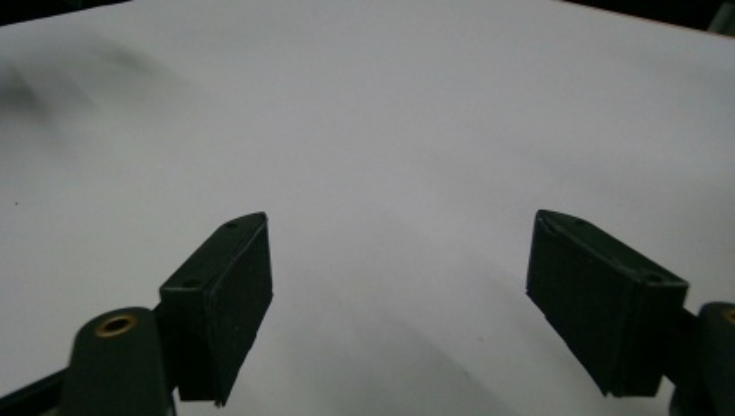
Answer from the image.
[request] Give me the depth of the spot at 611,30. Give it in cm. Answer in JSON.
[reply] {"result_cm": 31.8}
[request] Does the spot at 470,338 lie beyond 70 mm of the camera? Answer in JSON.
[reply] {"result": true}
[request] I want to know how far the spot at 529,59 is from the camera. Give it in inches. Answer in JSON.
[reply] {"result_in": 11.1}
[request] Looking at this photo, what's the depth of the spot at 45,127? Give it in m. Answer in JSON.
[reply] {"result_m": 0.229}
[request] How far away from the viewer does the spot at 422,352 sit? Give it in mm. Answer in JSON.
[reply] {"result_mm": 126}
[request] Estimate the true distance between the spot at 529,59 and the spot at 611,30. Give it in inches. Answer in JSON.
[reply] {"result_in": 4.0}
